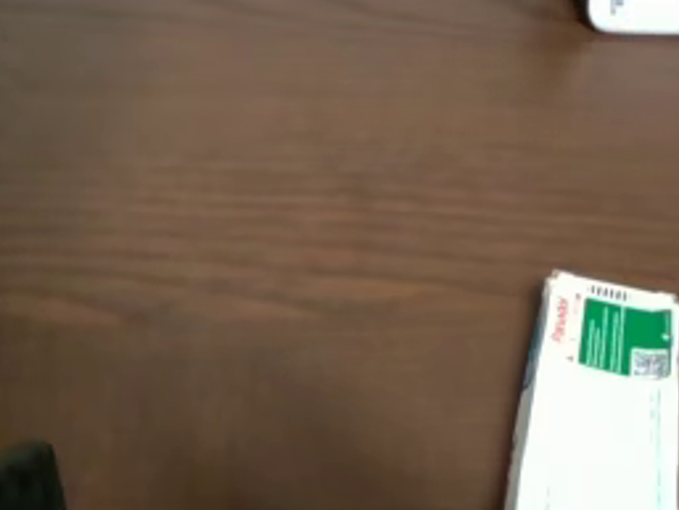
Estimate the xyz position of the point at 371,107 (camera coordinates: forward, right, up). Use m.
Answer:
(0.440, 0.017, 0.077)

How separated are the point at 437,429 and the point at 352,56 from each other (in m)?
0.235

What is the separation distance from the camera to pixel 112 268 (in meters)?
0.358

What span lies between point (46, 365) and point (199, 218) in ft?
0.296

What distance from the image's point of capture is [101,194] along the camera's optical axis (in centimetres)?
38.7

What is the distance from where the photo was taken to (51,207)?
0.381 m

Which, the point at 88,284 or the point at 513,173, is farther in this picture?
the point at 513,173

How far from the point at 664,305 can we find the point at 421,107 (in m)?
0.175

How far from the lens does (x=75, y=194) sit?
387 millimetres

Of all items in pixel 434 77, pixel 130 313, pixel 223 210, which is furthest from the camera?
pixel 434 77

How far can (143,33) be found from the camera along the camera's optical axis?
0.476 m

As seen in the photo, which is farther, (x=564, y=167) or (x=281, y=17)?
(x=281, y=17)

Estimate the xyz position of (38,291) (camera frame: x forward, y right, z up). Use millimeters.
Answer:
(349, -116, -13)

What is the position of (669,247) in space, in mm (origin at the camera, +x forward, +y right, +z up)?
(378, 150, 3)

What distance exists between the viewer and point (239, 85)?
44.8 centimetres

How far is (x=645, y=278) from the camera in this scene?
36.4 centimetres

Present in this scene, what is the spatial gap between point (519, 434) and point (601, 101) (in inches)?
9.09

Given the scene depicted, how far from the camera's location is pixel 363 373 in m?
0.327

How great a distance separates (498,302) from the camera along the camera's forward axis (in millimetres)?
352

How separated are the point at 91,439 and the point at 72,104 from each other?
0.191m

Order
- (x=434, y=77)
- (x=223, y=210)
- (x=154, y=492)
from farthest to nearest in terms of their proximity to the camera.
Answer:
(x=434, y=77)
(x=223, y=210)
(x=154, y=492)

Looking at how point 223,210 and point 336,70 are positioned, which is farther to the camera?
point 336,70

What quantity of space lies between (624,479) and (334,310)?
129 millimetres
